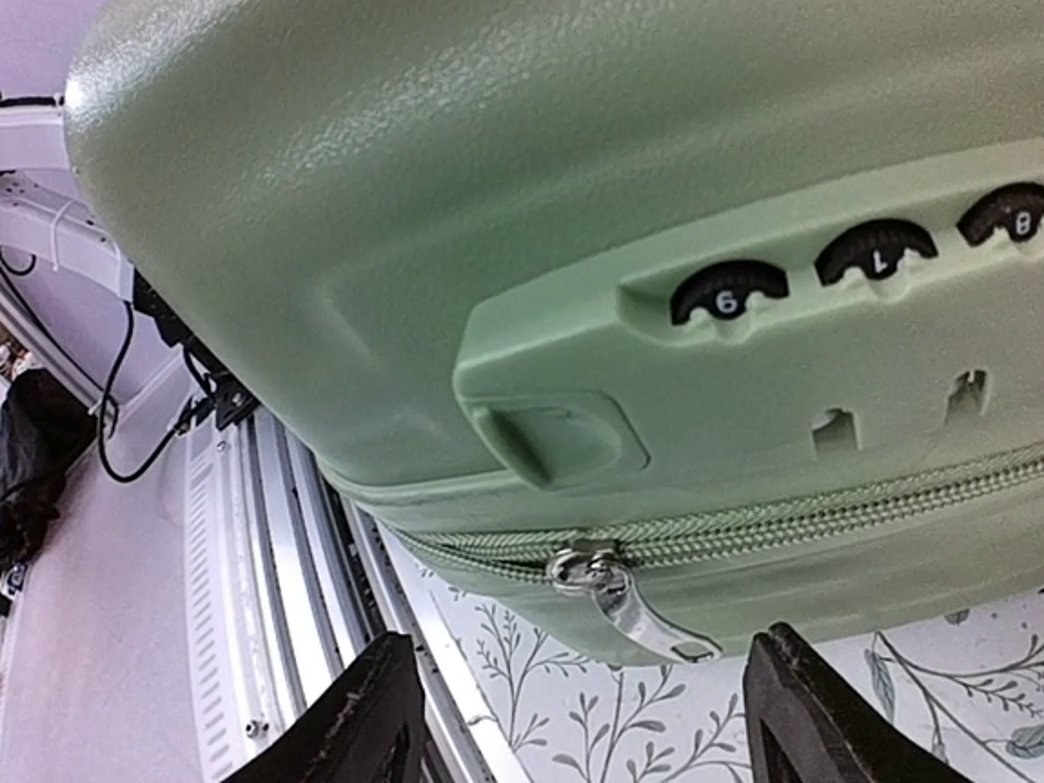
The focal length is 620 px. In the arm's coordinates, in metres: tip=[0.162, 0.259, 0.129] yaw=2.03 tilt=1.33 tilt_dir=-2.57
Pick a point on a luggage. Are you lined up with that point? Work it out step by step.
Luggage: pixel (687, 264)
Going straight down, the gripper lands at: (743, 762)
Offset right in the picture: about 0.039 m (measured parallel to the ground, though from here the point appears left of the landing spot)
Offset up in the picture: about 0.015 m
Picture right, in the arm's axes = (cos(yaw), sin(yaw)) = (cos(2.03), sin(2.03)) = (-0.443, 0.896)
Picture up, in the arm's axes = (-sin(yaw), cos(yaw)) = (-0.896, -0.443)
Move = offset right * picture right + offset up * picture up = 0.039 * (-0.443, 0.896) + 0.015 * (-0.896, -0.443) = (-0.031, 0.028) m
Target = tip + move = (0.162, 0.259) + (-0.031, 0.028) = (0.131, 0.287) m
Length of the move = sqrt((-0.031)^2 + 0.028^2) = 0.042 m
Lined up (within 0.02 m)? 0.042 >= 0.02, so no
